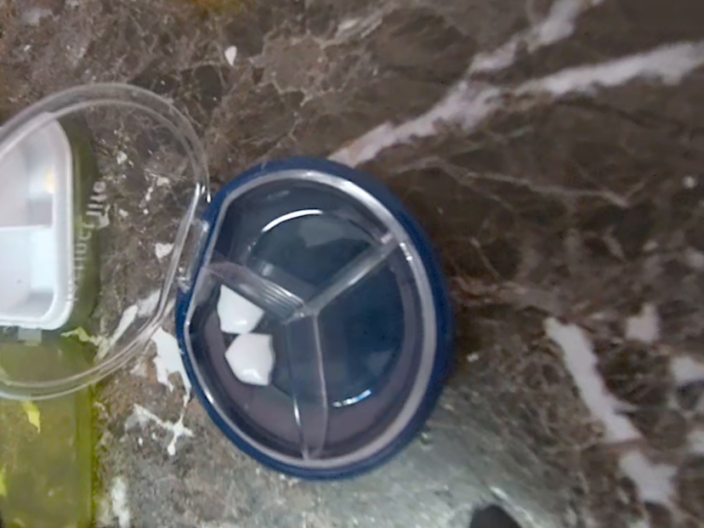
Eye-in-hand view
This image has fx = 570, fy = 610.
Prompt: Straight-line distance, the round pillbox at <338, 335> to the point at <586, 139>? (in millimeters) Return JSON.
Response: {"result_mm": 69}

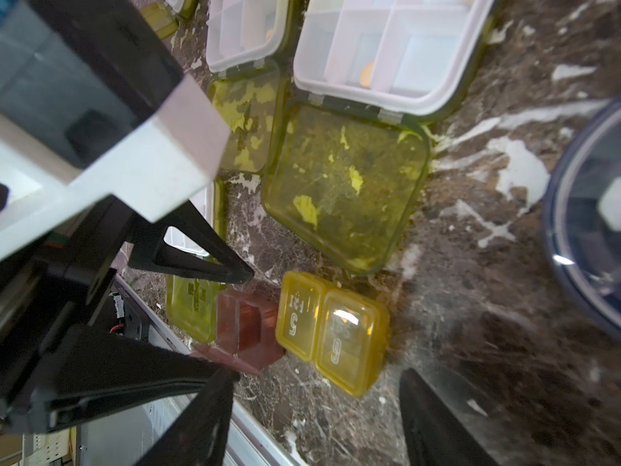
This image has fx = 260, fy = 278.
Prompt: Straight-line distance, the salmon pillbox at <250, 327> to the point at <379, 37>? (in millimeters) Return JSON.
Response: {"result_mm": 175}

